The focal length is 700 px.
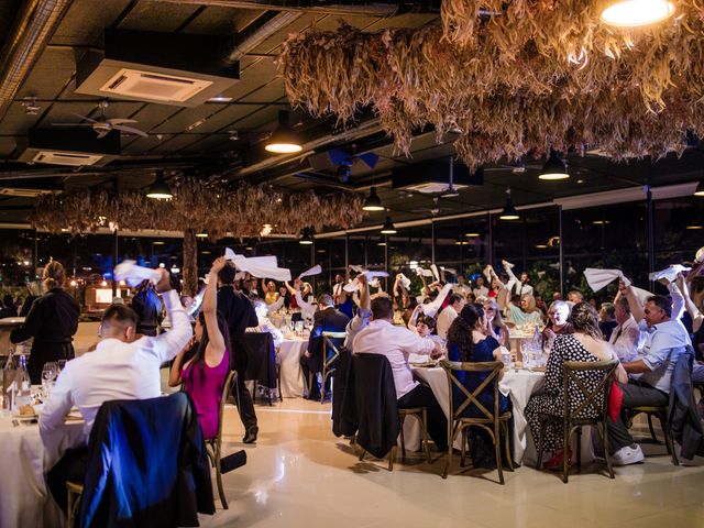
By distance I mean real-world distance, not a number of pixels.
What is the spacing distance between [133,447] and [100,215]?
11868 millimetres

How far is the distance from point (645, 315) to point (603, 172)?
6.90 metres

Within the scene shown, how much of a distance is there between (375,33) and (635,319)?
4328 millimetres

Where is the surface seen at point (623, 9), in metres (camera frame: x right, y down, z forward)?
(1.39, -1.31, 3.58)

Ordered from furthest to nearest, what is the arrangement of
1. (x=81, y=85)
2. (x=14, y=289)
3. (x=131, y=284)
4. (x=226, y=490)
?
(x=14, y=289) > (x=81, y=85) > (x=226, y=490) > (x=131, y=284)

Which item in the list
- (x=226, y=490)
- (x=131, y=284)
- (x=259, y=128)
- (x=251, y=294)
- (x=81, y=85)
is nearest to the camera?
(x=131, y=284)

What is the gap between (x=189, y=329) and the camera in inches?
165

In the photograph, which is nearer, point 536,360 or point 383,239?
point 536,360

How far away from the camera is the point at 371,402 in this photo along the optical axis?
234 inches

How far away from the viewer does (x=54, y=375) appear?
4.67 m

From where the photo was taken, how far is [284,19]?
5.37m

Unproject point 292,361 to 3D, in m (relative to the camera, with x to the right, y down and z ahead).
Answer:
(-0.86, 1.40, 9.98)

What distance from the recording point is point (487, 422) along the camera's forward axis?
18.9 feet

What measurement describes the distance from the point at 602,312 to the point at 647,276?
266 inches

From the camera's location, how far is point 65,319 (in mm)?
6621

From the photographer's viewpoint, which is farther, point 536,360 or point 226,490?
point 536,360

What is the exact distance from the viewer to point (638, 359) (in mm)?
6488

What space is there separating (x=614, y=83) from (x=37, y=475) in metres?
5.08

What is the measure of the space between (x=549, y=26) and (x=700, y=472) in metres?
4.03

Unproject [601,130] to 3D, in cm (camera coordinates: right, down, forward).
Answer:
(253, -136, 706)

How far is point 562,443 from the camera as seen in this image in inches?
235

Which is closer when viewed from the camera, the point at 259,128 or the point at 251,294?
the point at 259,128

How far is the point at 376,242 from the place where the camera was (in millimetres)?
23141
